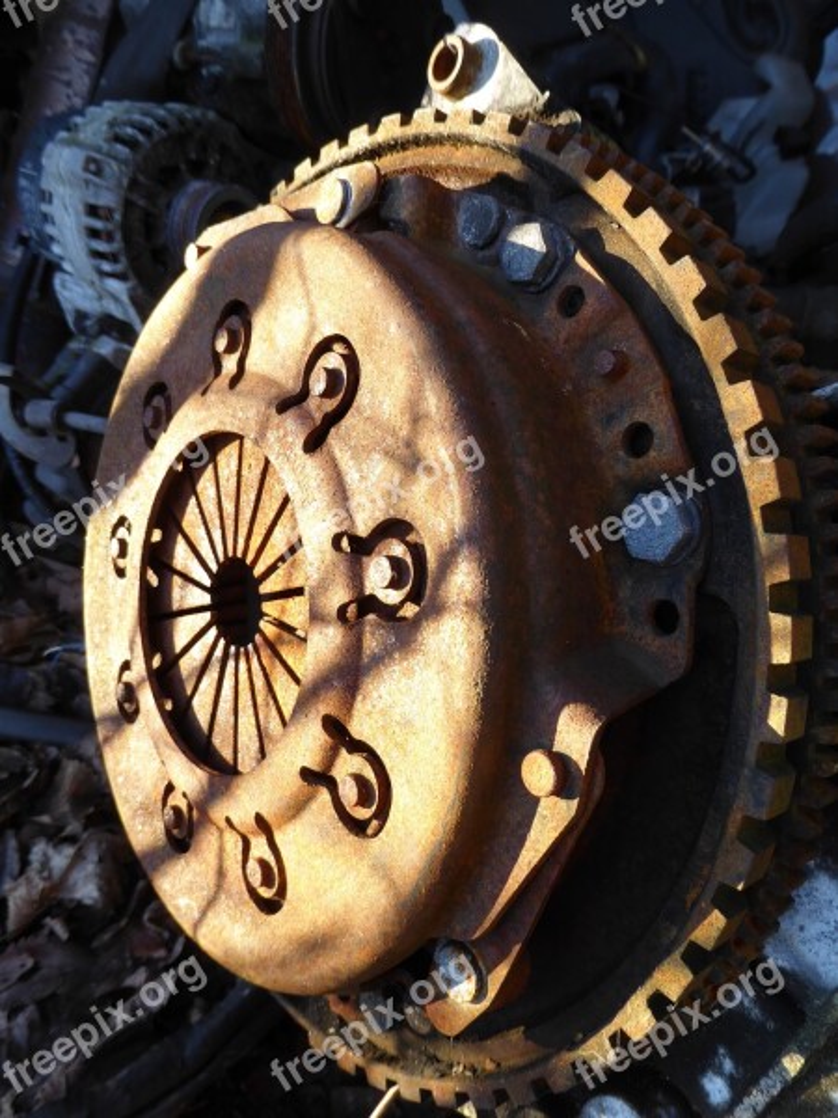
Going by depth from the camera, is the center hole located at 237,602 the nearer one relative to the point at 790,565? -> No
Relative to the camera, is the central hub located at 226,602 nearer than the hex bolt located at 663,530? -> No
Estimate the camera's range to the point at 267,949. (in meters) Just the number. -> 0.414
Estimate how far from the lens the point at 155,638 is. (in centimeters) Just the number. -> 46.5
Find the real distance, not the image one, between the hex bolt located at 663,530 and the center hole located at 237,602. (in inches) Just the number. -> 5.3
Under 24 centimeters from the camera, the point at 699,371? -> No
